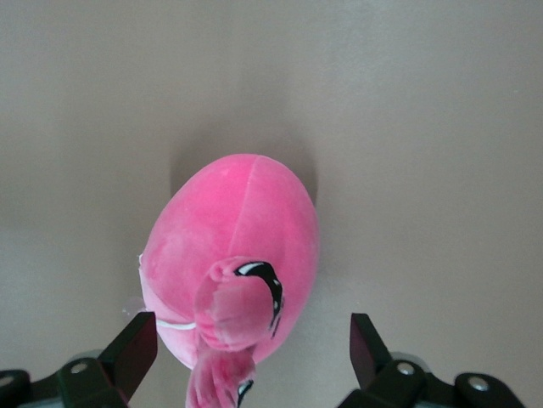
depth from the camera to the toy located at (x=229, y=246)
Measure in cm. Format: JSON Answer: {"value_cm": 22}
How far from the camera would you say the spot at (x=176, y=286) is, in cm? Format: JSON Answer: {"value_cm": 23}
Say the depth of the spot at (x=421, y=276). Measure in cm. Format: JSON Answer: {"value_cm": 35}
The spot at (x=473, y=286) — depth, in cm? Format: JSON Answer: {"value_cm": 34}
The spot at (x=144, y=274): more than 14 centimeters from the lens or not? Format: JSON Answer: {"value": true}
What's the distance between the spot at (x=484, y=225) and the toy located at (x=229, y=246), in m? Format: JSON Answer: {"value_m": 0.26}
